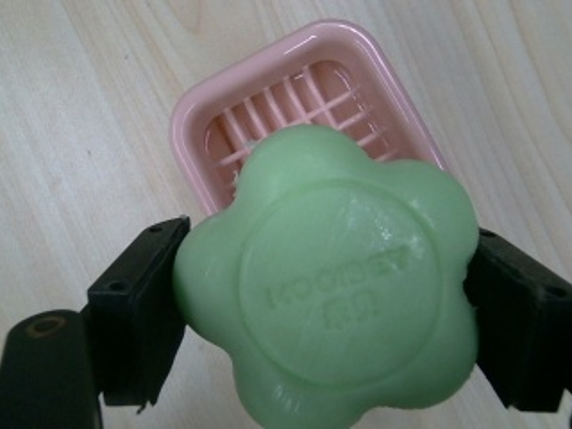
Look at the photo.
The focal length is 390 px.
> Depth to the spot at (467, 172), please. Answer in meters. A rough figure will do.
0.18
> The spot at (478, 188) is how far from the spot at (126, 159) (meters)? A rough figure will do.
0.16
> The spot at (324, 47) and the spot at (227, 47): which of them is farther from the lens?
spot at (227, 47)
> Guess how far the spot at (218, 133) is from the lens. Answer in meters. A rough figure will do.
0.16
> Where along the depth axis is the spot at (134, 61), counting from the camera (meters)? A rough figure will do.
0.17
> What's the range from the camera to the spot at (478, 188) (meters)? A rough figure will do.
0.18
> Judge whether the spot at (126, 159) lies more than 0.12 m away from the camera. Return a boolean.
True
> how far the spot at (227, 47) from the spot at (467, 172)
Answer in meters. A rough figure will do.
0.12
